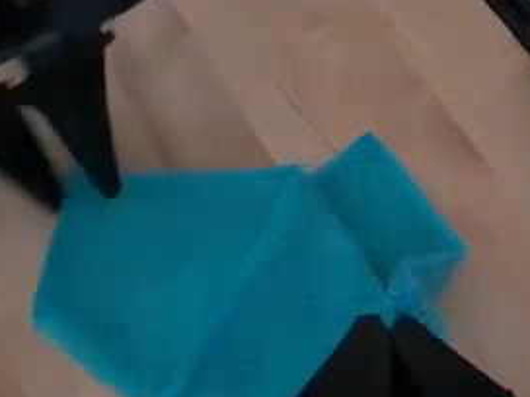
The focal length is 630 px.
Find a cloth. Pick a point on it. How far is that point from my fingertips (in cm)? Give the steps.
Where the fingertips would meet: pixel (397, 354), depth ≈ 11.0 cm
Cloth: pixel (213, 277), depth ≈ 31.0 cm
Ahead = object depth − fingertip depth = 31.0 − 11.0 = 20.0 cm
Right of the fingertips ≈ -7.1 cm
Down from the fingertips ≈ -0.3 cm
Total distance = √(ahead² + right² + down²) = √(20.0² + (-7.1)² + (-0.3)²) = 21.2 cm
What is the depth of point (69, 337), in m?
0.307
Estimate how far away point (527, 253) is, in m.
0.312
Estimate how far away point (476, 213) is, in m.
0.322
